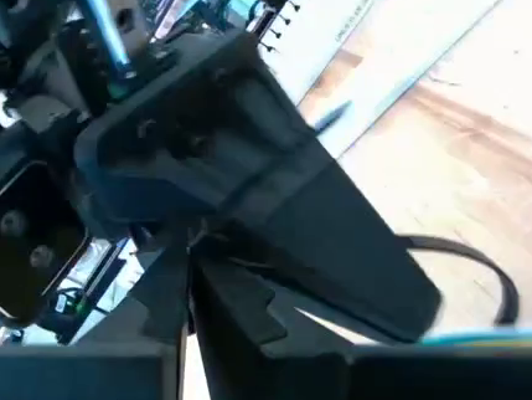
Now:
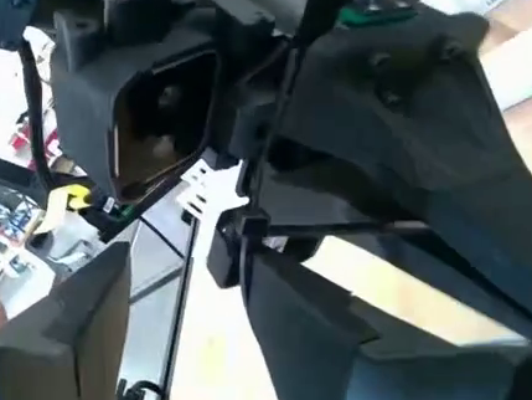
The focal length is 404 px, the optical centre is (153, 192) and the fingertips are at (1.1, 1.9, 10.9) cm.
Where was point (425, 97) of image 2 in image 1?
[227, 124]
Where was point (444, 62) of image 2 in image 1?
[225, 88]
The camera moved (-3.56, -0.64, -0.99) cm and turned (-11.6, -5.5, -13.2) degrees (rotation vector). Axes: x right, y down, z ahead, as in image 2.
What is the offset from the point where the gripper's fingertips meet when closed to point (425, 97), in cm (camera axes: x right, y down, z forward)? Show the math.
Match in image 1: (227, 124)
Lens distortion: small
With the camera's turn undone = (227, 124) rotated by (11.6, 5.5, 13.2) degrees = (298, 59)
Shift in x = 298 - 425 = -127 px
Pixels from centre = 298 - 153 = 145 px
Depth = (focal length · move right - pixels from centre · move ahead) / shift = (404 · (-3.56) - 145 · (-0.99)) / (-127) = (-1438.24 - (-143.55)) / (-127) = -1294.69 / (-127) = 10.2 cm
Right of the camera = (x - centre x) · depth / focal length = (425 - 153) · 10.2 / 404 = 6.9 cm
Down from the camera = (y - centre y) · depth / focal length = (97 - 192) · 10.2 / 404 = -2.4 cm
Offset = (right, down, depth) - fingertips = (6.9, -2.4, 10.2) - (1.1, 1.9, 10.9) = (5.8, -4.3, -0.7) cm
Would closing now pinch that exact spot? no
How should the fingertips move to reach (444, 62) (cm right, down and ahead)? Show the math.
Match in image 1: (225, 88)
Lens distortion: small
With the camera's turn undone = (225, 88) rotated by (11.6, 5.5, 13.2) degrees = (307, 18)
Shift in x = 307 - 444 = -137 px
Pixels from centre = 307 - 153 = 154 px
Depth = (focal length · move right - pixels from centre · move ahead) / shift = (404 · (-3.56) - 154 · (-0.99)) / (-137) = (-1438.24 - (-152.46)) / (-137) = -1285.78 / (-137) = 9.4 cm
Right of the camera = (x - centre x) · depth / focal length = (444 - 153) · 9.4 / 404 = 6.8 cm
Down from the camera = (y - centre y) · depth / focal length = (62 - 192) · 9.4 / 404 = -3.0 cm
Offset = (right, down, depth) - fingertips = (6.8, -3.0, 9.4) - (1.1, 1.9, 10.9) = (5.7, -4.9, -1.5) cm
Would closing now pinch that exact spot? no
